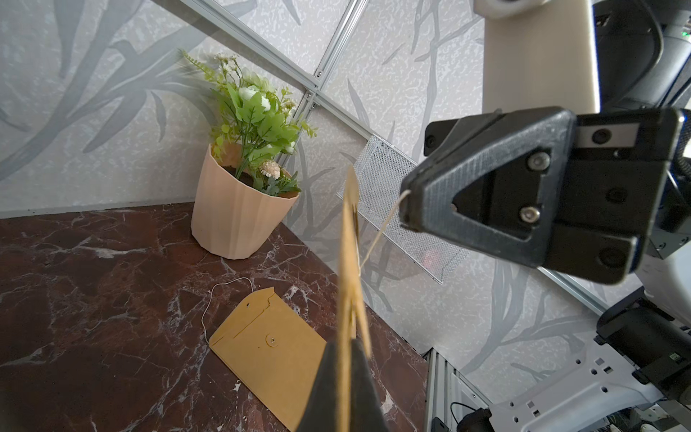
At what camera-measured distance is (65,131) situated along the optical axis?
0.381 m

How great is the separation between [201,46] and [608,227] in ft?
1.998

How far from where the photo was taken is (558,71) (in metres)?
0.112

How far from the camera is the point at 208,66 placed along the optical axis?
0.456 metres

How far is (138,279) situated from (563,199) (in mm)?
526

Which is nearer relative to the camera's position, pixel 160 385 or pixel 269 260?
pixel 160 385

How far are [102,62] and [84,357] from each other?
1.283 ft

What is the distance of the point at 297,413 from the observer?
37.4 centimetres

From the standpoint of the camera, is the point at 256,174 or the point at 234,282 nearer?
the point at 234,282

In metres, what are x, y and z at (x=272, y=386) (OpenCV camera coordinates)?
(-0.112, 0.255, 0.383)

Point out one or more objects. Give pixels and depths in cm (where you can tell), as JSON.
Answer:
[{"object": "flower pot", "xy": [236, 220], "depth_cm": 47.1}, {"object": "file bag", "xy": [349, 262]}]

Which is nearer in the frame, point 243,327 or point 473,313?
point 243,327

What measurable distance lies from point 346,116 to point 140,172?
52.1 centimetres

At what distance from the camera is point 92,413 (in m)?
0.258

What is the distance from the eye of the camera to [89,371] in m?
0.281

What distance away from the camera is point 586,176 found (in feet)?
0.343

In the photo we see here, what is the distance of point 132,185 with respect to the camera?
510 millimetres

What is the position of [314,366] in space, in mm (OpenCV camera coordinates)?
(-56, 265, 452)
